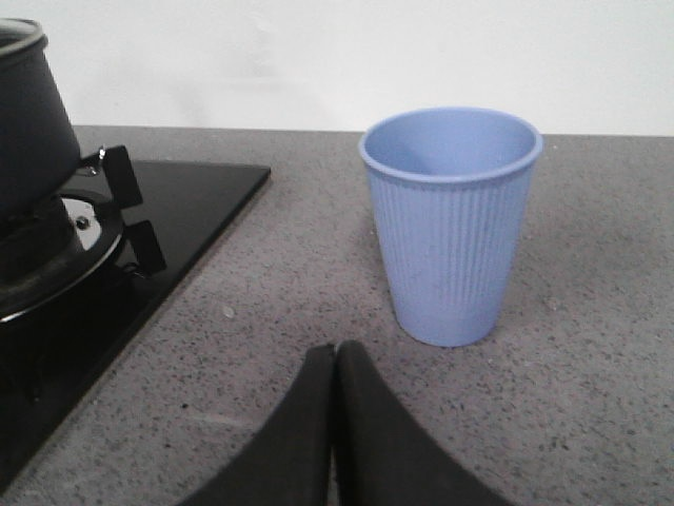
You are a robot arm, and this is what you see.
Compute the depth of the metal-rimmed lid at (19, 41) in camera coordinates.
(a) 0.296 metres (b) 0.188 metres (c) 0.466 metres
a
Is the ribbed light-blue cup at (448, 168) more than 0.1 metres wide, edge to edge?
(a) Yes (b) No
b
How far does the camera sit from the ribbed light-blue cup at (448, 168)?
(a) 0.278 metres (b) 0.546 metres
a
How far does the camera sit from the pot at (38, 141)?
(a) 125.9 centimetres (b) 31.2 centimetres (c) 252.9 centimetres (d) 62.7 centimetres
b
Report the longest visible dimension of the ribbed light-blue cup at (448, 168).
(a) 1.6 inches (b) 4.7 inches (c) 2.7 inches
b
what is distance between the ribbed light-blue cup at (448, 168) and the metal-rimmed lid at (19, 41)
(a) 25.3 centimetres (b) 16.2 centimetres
a
